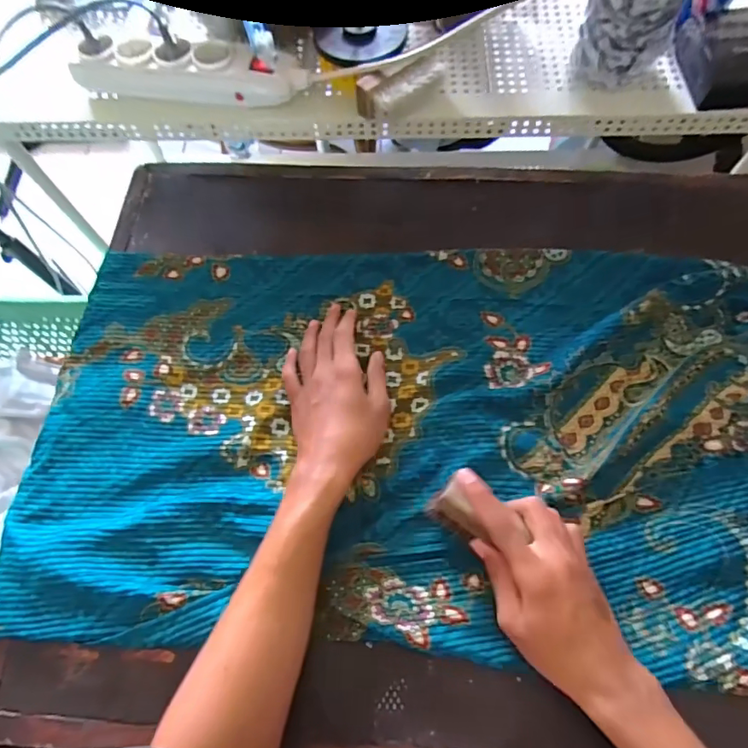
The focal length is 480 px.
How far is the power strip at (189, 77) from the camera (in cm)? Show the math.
Edges: (68, 64), (309, 79)
Real size ≈ 25.2 cm
Size in the image = √((309 - 68)² + (79 - 64)²) = 241 px
Depth = focal length · real size / size in the image = 480 · 25.2 / 241 = 50.2 cm
